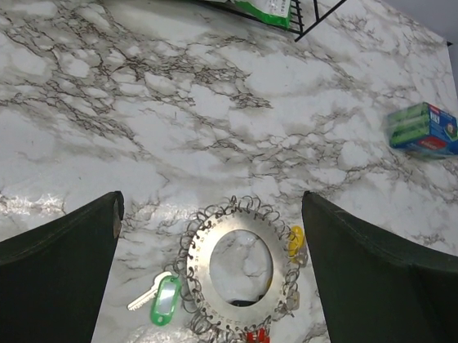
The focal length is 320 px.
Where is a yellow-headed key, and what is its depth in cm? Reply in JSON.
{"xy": [295, 240], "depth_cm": 42.4}
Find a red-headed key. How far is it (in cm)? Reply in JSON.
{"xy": [255, 338], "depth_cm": 36.3}
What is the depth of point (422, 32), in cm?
75.1
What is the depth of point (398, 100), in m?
0.63
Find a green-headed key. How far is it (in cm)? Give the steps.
Position in the image: (163, 297)
Edges: (154, 296), (177, 304)
Size in the image = √((177 − 154)² + (304 − 296)²) = 24 px
True size ≈ 2.5 cm
Depth = focal length × true size ÷ size in the image = 320 × 2.5 ÷ 24 = 33.3 cm
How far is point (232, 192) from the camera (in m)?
0.40
